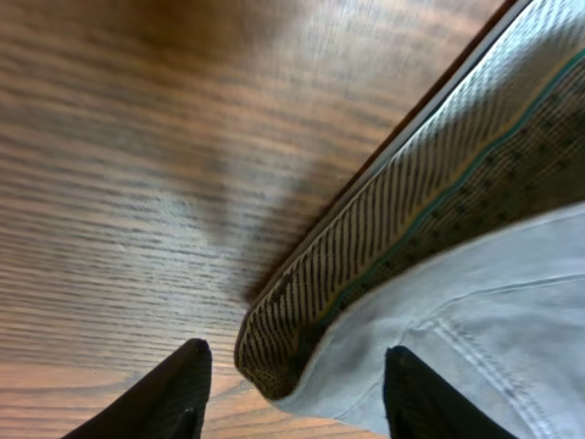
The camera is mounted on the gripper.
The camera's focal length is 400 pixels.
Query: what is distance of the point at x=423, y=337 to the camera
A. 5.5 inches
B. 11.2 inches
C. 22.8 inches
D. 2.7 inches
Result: A
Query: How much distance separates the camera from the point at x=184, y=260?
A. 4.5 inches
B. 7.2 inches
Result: A
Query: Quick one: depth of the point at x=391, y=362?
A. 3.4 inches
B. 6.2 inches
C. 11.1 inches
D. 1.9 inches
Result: A
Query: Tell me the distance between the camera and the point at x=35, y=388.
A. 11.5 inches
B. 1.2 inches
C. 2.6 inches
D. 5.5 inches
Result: D
